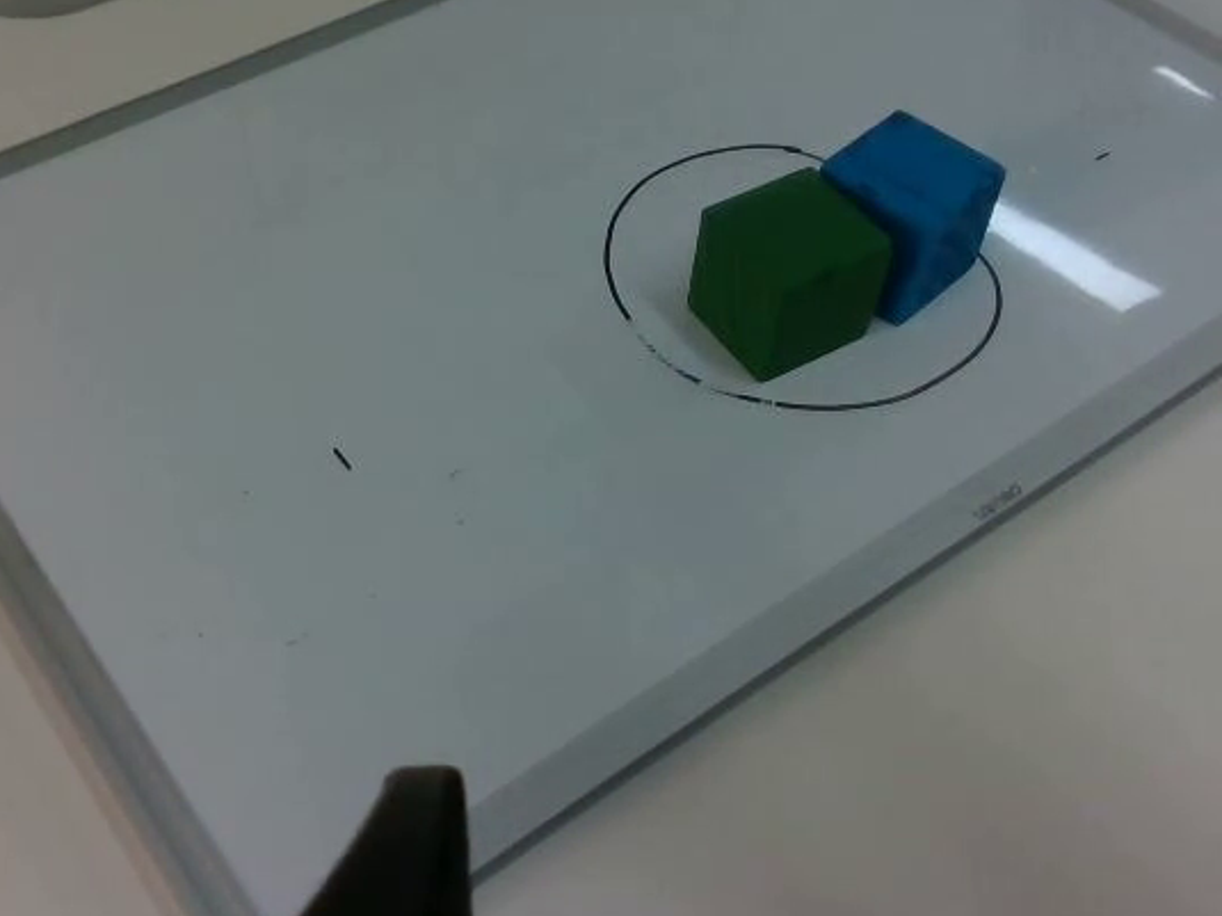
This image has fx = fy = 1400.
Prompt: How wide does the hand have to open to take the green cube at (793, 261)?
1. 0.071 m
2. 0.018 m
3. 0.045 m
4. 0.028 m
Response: 1

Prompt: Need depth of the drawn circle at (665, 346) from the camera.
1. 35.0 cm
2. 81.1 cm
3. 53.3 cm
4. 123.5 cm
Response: 3

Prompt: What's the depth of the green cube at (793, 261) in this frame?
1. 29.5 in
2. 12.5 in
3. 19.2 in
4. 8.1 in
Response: 3

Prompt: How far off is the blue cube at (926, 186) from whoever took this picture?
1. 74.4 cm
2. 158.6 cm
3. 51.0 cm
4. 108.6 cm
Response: 3

